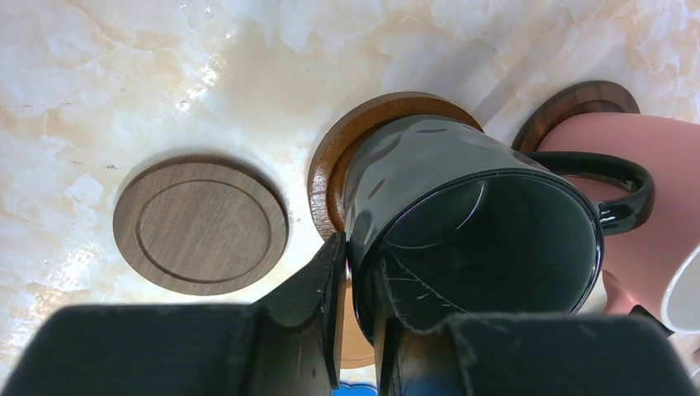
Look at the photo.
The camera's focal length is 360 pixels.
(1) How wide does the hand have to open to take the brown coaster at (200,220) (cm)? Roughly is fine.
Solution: 9cm.
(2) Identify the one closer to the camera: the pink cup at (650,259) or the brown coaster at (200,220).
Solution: The pink cup.
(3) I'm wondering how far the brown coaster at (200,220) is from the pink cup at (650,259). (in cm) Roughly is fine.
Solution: 21cm.
